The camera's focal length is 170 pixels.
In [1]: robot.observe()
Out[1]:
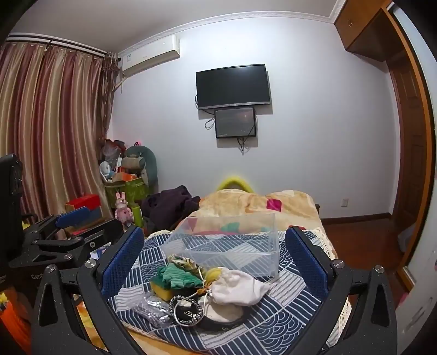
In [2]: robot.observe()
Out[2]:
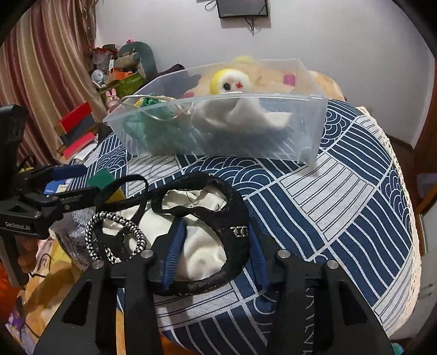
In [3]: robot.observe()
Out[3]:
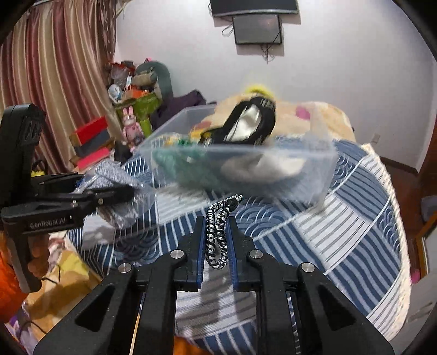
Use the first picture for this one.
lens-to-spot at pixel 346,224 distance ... 5 feet
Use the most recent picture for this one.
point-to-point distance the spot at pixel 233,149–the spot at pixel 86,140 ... 4 feet
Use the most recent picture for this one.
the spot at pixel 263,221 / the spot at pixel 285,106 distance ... 2 feet
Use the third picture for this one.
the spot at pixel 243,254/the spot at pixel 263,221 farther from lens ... the spot at pixel 263,221
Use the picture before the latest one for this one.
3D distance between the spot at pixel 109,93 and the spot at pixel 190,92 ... 3 feet
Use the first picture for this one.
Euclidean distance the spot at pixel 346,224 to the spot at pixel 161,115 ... 8 feet
